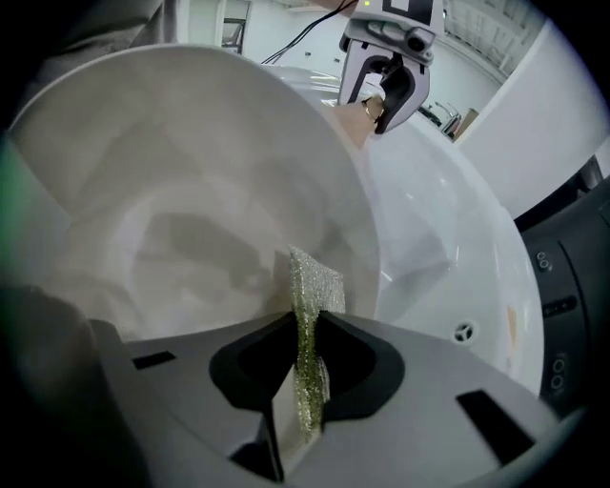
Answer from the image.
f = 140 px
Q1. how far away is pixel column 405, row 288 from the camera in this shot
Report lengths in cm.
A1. 16.8 centimetres.

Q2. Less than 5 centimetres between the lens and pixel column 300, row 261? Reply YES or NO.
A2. NO.

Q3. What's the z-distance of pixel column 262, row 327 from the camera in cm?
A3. 7.6 centimetres.

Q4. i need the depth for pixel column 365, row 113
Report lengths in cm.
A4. 12.7 centimetres.

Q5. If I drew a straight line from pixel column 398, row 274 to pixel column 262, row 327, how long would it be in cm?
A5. 19.0 centimetres.

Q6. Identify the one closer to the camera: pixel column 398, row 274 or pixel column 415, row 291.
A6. Pixel column 415, row 291.

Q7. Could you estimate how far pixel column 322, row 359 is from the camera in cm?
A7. 8.7 centimetres.

